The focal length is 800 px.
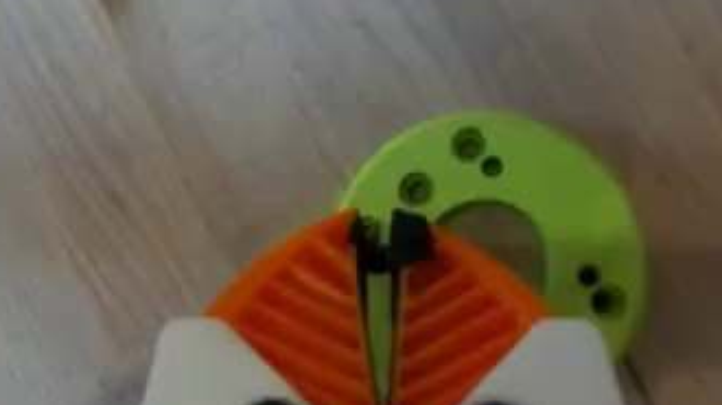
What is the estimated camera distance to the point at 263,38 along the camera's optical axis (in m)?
0.26

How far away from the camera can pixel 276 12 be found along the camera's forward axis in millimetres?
262

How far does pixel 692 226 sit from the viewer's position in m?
0.24

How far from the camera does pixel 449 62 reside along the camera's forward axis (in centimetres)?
25.6

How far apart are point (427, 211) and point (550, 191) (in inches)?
1.40

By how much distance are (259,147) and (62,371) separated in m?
0.09

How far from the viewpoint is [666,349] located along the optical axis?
24.1 centimetres

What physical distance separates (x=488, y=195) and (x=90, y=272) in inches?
5.03

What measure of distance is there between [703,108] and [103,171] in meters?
0.19

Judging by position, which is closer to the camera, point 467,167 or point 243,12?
point 467,167

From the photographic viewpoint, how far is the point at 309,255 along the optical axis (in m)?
0.19

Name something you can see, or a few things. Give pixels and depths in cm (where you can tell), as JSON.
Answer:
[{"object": "lime-green disc", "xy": [534, 215], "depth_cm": 22.9}, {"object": "small black screw", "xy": [386, 244]}]

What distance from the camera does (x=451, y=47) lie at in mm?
257

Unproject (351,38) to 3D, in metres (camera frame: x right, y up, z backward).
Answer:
(-0.003, 0.053, -0.259)

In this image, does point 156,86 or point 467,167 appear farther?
point 156,86

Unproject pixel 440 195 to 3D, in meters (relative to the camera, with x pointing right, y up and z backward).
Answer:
(0.023, 0.002, -0.230)

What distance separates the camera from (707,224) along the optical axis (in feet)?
0.80
